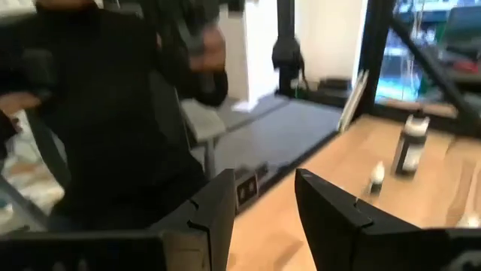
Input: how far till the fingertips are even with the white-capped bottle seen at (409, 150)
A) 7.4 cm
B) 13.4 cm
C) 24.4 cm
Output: C
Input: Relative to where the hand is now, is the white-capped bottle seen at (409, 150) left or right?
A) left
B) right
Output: B
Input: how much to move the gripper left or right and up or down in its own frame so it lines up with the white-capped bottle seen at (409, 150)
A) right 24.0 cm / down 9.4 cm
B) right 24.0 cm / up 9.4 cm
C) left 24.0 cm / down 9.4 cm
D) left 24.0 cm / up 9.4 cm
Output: A
